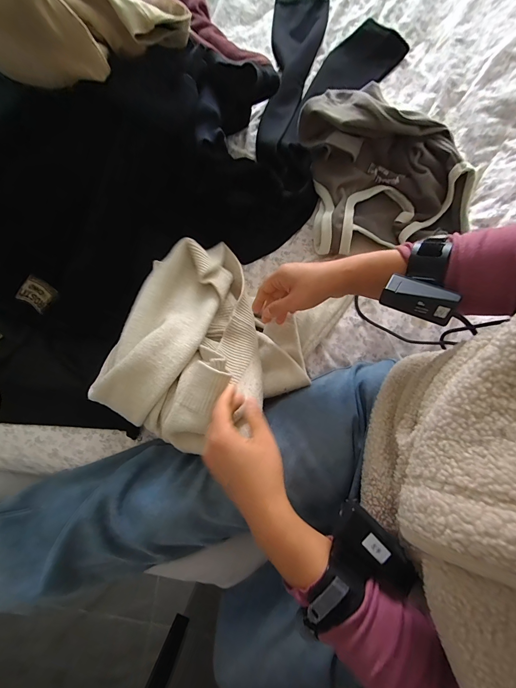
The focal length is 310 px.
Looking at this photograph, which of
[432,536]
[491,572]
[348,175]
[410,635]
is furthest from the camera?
[348,175]

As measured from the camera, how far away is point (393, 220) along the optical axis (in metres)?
0.601

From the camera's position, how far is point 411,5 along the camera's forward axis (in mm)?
761

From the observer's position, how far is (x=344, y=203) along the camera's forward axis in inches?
21.99

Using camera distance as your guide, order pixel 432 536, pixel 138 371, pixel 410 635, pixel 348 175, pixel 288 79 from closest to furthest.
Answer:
pixel 432 536, pixel 410 635, pixel 138 371, pixel 348 175, pixel 288 79

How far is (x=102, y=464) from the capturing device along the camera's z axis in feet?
1.493

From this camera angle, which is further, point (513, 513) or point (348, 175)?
point (348, 175)

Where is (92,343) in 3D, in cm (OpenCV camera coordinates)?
(-26.6, 0.7, 49.3)

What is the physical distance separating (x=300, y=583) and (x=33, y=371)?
1.611 feet

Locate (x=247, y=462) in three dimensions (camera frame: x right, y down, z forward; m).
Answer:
(-0.010, 0.115, 0.279)

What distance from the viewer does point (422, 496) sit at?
0.627 ft

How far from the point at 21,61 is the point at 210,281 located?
0.334 metres

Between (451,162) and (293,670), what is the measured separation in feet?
2.607

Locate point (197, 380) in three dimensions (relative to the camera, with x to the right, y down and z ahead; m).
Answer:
(-0.073, 0.048, 0.365)

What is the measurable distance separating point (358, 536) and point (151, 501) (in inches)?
9.81

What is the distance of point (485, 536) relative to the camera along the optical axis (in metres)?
0.149

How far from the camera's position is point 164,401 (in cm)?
40.6

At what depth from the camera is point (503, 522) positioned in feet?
0.481

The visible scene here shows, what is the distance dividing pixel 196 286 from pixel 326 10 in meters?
0.707

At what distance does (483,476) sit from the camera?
0.167 m

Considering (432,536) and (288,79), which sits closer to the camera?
(432,536)

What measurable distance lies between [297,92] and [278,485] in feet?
2.503

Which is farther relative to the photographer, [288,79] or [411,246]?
[288,79]
